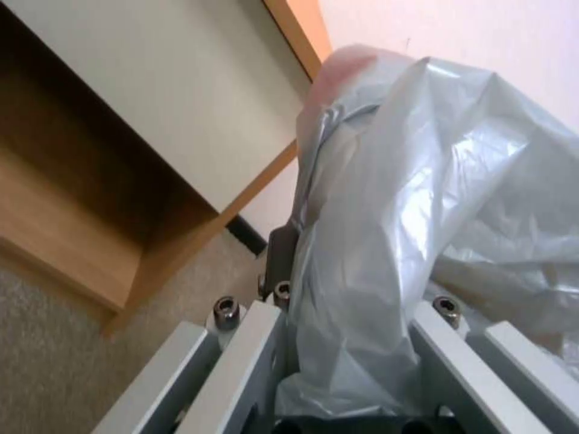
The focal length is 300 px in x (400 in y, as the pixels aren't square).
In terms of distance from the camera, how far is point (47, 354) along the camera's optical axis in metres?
0.390

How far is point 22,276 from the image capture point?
392 millimetres

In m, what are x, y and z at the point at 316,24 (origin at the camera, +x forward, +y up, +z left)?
(0.291, 0.144, -0.026)

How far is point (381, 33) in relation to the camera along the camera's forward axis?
53.7cm

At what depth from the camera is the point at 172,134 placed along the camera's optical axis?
0.842 feet

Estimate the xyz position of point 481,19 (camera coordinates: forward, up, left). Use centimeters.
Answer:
(52.9, 27.0, -34.7)

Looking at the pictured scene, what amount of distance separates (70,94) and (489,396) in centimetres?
60.1

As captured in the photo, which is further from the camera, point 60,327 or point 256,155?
point 60,327

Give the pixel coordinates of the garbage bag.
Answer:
(423, 199)

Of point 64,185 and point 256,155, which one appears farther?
point 64,185

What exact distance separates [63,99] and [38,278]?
0.700 feet

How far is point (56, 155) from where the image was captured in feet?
1.379

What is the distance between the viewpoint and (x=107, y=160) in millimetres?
485

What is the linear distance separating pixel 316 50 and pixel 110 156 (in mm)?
428

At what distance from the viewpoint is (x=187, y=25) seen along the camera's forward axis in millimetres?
210

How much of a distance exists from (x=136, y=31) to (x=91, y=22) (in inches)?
1.22

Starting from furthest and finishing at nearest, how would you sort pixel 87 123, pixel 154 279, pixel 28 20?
pixel 87 123
pixel 154 279
pixel 28 20

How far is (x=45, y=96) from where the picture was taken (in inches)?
17.32
